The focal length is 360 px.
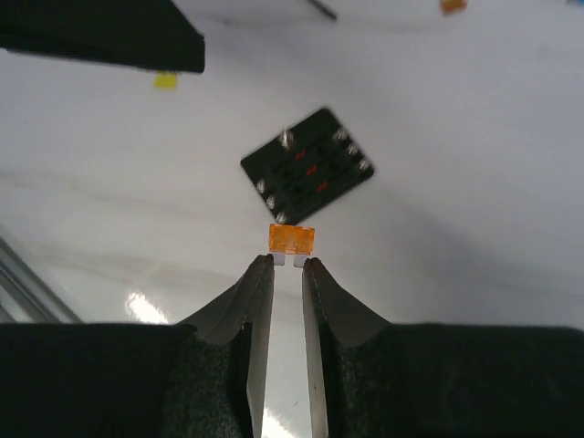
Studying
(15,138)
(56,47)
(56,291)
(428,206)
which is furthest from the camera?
(15,138)

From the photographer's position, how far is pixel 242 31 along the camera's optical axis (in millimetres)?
319

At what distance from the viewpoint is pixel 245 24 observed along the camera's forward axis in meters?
0.320

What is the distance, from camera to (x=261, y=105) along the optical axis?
0.302 metres

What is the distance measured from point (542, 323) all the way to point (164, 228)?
288mm

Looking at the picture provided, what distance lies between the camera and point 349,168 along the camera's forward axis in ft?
0.855

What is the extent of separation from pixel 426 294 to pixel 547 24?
23.7 cm

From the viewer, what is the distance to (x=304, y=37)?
309 mm

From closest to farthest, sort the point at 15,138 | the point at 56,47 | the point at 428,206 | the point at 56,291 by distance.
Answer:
the point at 56,47 → the point at 428,206 → the point at 56,291 → the point at 15,138

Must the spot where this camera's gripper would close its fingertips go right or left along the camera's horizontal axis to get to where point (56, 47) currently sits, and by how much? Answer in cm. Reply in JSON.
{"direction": "left", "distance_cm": 6.5}

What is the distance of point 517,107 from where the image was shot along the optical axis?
0.898 ft

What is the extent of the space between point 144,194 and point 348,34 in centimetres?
22.1

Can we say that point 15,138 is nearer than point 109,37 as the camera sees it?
No

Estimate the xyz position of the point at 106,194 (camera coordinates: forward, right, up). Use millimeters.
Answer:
(306, -162, 23)

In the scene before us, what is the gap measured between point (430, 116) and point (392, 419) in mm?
282

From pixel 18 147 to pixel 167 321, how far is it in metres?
0.221

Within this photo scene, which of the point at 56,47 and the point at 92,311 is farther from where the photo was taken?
the point at 92,311

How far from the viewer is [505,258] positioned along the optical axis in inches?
10.01

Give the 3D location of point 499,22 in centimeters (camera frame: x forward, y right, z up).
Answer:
(28.9, 16.7, 16.2)

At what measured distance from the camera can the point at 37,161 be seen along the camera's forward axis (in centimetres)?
32.3

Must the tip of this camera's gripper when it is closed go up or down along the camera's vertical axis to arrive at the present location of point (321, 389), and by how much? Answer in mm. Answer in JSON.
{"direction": "down", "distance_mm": 17}

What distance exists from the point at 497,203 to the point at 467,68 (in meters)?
0.112

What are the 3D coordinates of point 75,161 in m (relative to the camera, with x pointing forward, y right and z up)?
(0.317, -0.196, 0.054)

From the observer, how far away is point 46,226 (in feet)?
1.014

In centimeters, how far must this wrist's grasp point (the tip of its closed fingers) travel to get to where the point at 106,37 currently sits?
9.9

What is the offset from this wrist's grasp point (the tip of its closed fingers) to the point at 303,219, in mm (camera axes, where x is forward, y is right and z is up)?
(126, 12, 19)

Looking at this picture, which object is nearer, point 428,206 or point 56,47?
point 56,47
